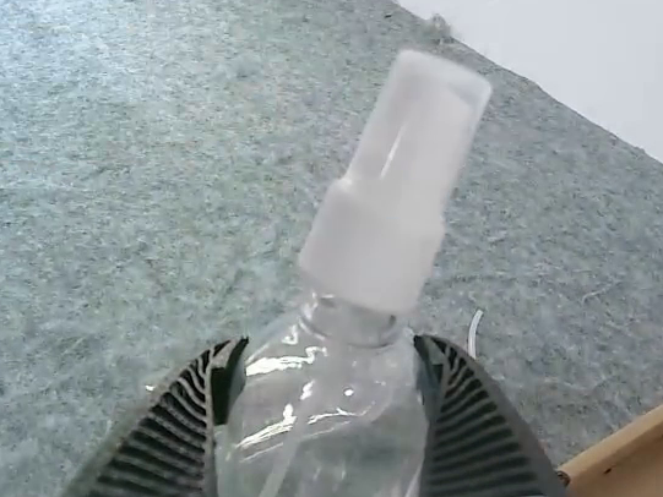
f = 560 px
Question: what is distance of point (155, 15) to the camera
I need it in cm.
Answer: 44.3

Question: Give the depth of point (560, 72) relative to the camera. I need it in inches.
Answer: 18.1

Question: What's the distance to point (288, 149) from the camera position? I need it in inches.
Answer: 14.0

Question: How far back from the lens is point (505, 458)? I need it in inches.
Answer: 3.4

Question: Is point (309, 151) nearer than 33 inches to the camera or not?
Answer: Yes

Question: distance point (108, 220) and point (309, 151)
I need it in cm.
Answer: 12.9

